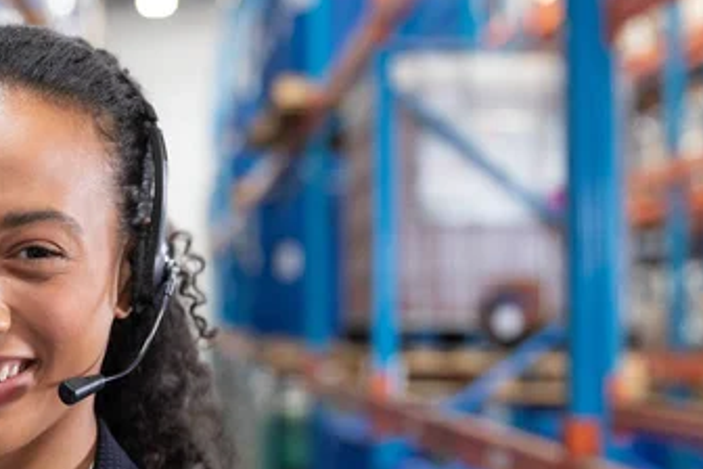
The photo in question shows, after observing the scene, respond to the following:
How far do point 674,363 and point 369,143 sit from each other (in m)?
2.53

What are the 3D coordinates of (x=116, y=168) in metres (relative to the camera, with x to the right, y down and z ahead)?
(-0.21, -0.06, 1.29)

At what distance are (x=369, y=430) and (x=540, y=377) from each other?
30.7 inches

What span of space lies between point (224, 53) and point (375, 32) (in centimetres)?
1247

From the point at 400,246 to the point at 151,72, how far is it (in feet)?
57.5

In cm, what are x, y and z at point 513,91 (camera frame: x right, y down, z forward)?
(65, -57, 584)

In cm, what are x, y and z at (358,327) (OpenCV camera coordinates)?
(3, 42, 668)

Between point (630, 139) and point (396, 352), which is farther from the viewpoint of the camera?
point (630, 139)

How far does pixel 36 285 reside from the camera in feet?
3.96

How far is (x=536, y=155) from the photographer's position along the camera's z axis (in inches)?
229

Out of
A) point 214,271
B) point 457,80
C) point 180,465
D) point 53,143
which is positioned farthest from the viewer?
point 214,271

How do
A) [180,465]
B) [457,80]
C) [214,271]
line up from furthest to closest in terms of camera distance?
[214,271]
[457,80]
[180,465]

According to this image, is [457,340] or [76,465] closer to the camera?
[76,465]

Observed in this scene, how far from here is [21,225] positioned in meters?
1.19

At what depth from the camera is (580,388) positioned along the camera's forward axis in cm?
312

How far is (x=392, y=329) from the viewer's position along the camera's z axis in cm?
557

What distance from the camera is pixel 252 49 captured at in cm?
1121

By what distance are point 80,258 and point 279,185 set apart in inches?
350

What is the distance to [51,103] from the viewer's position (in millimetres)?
1245

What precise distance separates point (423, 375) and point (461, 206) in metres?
0.82

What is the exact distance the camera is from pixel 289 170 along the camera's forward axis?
9654 mm

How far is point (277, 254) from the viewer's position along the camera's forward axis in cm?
949

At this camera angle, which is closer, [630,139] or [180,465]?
[180,465]
